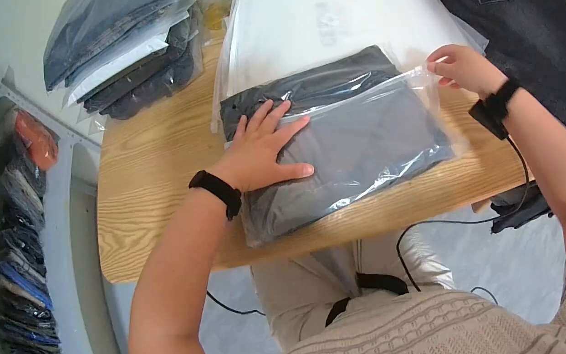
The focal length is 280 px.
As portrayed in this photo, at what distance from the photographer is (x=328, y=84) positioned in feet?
1.363

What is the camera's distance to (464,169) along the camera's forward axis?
1.185 ft

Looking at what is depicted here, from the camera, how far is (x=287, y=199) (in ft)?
1.190

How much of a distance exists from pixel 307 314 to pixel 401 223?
0.998 feet

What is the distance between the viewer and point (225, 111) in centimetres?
44.7

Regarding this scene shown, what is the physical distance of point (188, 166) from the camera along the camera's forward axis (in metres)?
0.472

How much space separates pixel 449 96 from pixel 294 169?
277 mm

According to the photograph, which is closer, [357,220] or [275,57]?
[357,220]

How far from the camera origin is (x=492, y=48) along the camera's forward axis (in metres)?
0.355

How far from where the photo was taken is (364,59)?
1.365ft

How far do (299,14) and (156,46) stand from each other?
0.307 meters

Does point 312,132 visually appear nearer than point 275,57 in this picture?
Yes

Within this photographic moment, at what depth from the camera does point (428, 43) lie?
43.2 centimetres

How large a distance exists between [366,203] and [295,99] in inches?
7.55

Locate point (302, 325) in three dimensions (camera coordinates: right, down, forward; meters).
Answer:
(0.025, 0.308, 0.525)

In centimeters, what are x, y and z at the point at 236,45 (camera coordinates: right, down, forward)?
(-11.0, -26.7, 53.5)

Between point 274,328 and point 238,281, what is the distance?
25.04 inches

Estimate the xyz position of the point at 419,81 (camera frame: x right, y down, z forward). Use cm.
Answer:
(20.1, -14.6, 37.0)

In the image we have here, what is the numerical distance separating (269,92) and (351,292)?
0.509 metres

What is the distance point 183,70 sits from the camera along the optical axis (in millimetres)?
499
